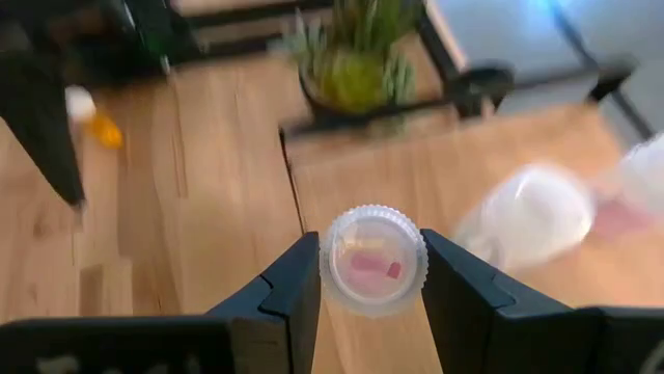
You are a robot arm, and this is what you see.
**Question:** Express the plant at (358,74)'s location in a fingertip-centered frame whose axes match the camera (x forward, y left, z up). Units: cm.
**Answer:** [19.7, -0.7, 12.2]

